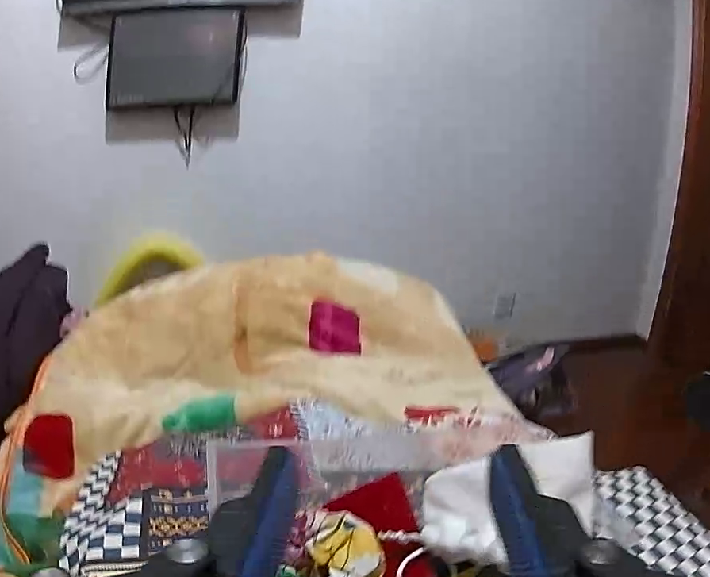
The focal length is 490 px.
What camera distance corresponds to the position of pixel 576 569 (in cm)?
6.8

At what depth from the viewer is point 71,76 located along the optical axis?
117.7cm

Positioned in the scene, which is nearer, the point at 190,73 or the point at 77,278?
the point at 190,73

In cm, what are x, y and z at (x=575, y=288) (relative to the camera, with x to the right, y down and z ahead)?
(93.3, -1.3, 192.7)

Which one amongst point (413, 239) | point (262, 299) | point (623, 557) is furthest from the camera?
point (413, 239)

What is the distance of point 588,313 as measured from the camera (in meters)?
1.992

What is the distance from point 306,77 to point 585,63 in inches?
42.47

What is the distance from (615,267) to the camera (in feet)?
6.427

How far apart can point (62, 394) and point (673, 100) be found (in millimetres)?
2423

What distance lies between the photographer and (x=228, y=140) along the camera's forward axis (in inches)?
54.59

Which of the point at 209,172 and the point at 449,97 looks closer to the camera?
the point at 209,172

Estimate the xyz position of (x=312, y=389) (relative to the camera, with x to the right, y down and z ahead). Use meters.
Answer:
(-0.054, 0.126, 0.607)

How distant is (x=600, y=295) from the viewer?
198.1 cm

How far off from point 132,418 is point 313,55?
3.933ft

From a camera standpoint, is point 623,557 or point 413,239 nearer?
point 623,557

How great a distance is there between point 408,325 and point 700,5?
2119mm

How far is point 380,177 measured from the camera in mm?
1552

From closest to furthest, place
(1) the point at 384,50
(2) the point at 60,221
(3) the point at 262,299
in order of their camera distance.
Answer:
(3) the point at 262,299, (2) the point at 60,221, (1) the point at 384,50

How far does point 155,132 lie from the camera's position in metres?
1.314

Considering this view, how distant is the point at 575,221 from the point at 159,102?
157.0 centimetres

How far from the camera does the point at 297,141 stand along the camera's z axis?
1.445 metres

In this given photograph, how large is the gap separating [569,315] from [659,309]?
505 mm

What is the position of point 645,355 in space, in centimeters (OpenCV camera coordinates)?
(139.6, 29.9, 204.0)
